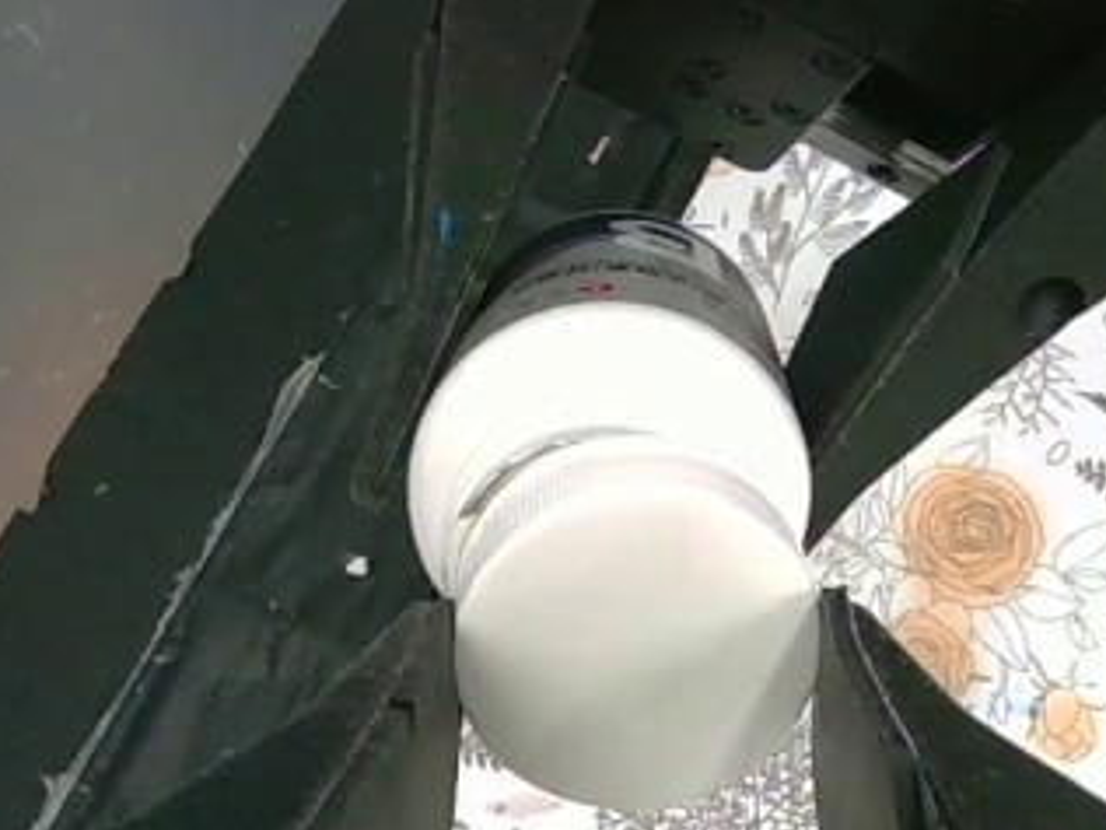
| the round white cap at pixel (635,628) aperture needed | 4 cm |
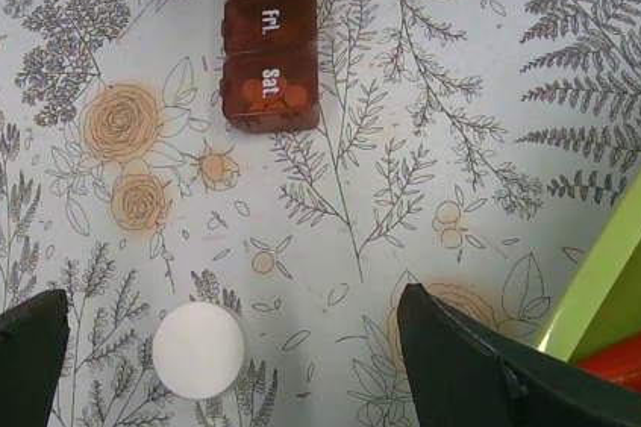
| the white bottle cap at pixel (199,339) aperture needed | 4 cm |
